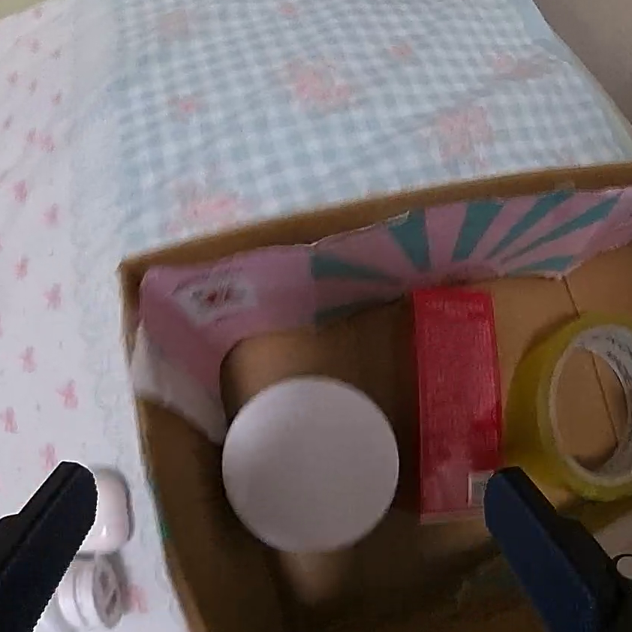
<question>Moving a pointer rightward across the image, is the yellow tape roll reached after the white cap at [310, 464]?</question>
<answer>yes</answer>
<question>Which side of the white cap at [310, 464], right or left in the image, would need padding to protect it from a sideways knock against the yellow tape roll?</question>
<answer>right</answer>
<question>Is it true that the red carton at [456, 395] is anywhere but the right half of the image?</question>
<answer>no</answer>
